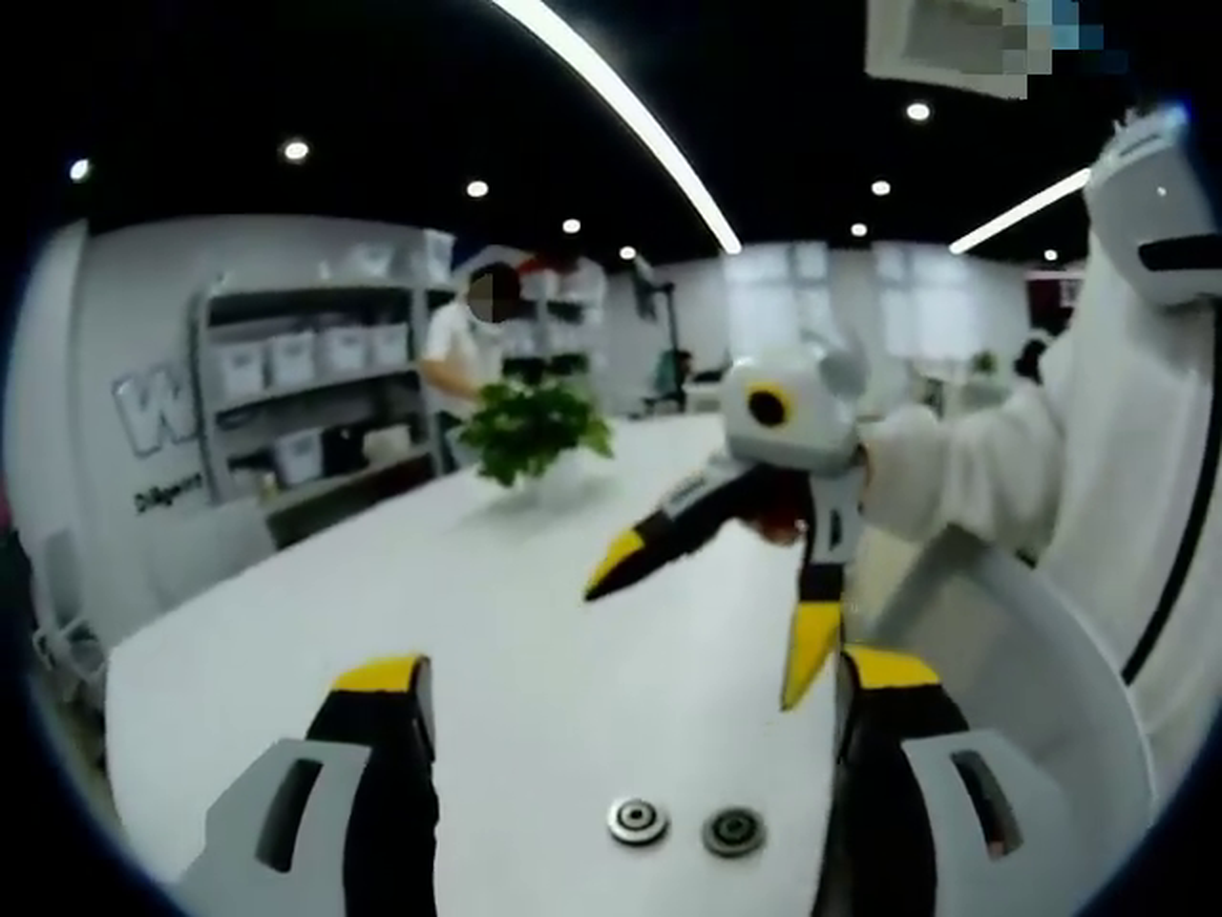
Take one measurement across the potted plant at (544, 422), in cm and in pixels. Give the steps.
Actual span ~ 28.7 cm
Edge pixels: (472, 448), (592, 405)
Apparent span = sqrt((592 - 472)**2 + (448 - 405)**2) = 127 px
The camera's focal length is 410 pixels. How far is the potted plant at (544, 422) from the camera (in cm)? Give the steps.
Distance = focal length * actual span / apparent span = 410 * 28.7 / 127 = 92.7 cm
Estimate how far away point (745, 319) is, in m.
4.751
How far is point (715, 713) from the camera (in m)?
0.326
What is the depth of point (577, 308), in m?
4.085
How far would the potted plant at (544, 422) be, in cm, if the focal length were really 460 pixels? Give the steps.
Distance = focal length * actual span / apparent span = 460 * 28.7 / 127 = 104.0 cm
